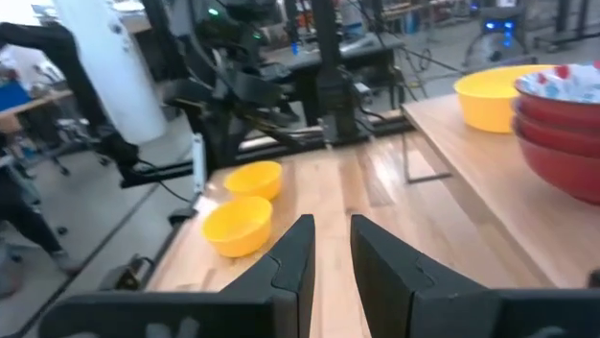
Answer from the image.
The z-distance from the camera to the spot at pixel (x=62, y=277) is 6.6 ft.
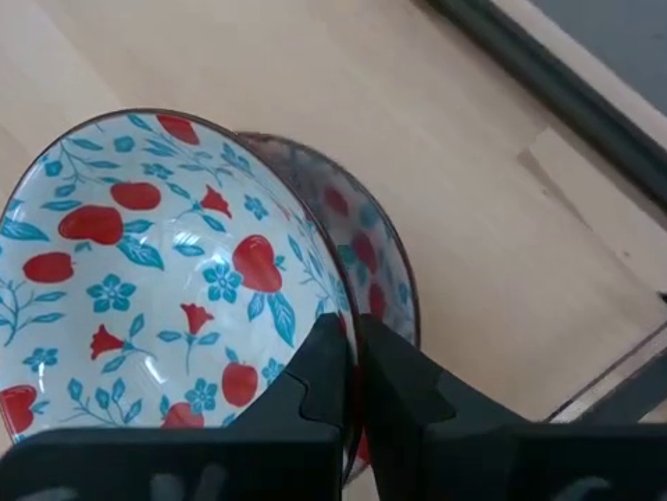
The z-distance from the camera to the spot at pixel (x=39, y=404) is 0.4 ft.
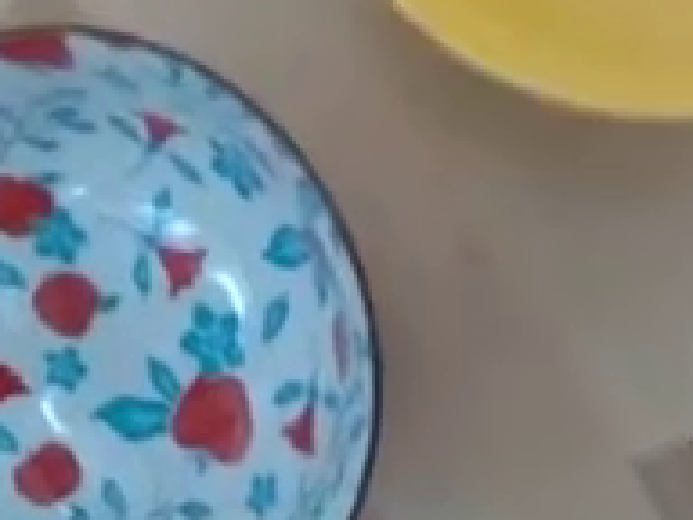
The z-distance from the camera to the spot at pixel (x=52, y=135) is 0.8 ft.
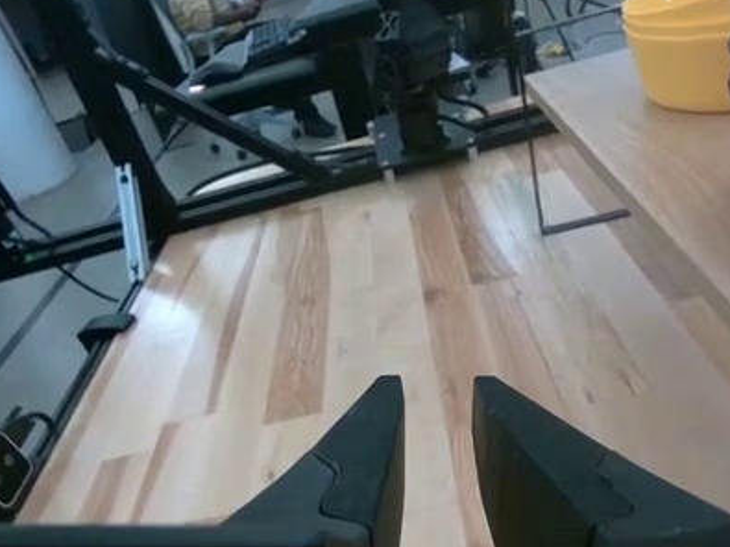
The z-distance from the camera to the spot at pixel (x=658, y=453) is 1.1 ft.
